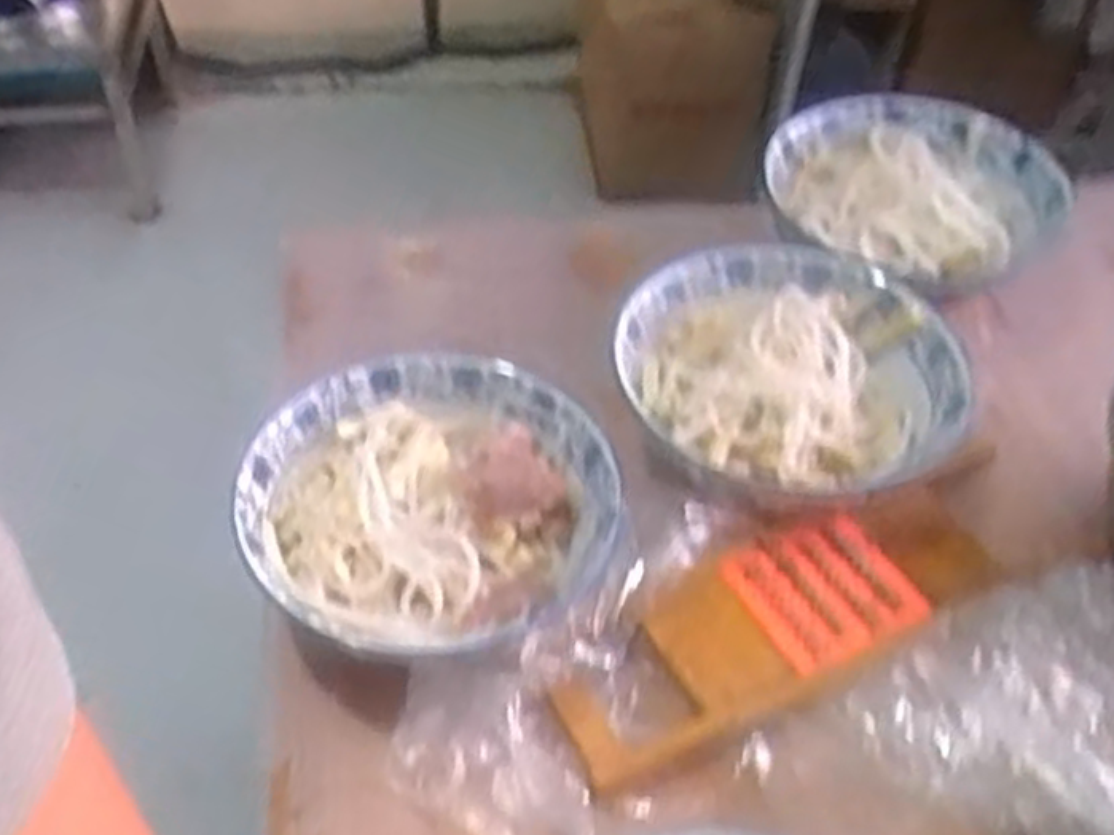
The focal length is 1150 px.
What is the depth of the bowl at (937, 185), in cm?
83.9
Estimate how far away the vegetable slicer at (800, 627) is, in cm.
64.7
